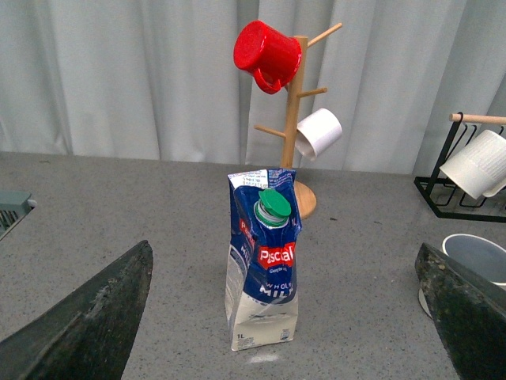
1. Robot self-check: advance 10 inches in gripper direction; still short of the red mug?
yes
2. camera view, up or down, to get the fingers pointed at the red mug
up
